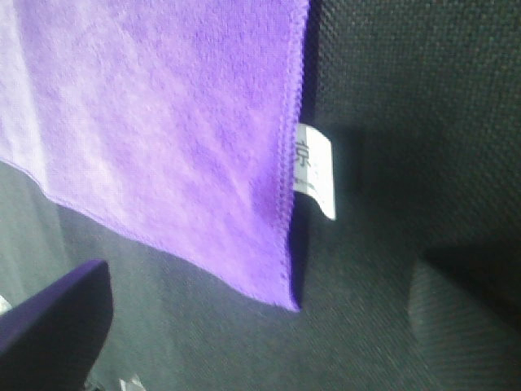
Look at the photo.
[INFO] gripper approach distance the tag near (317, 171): 0.9in.
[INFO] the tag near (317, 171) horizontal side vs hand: Right.
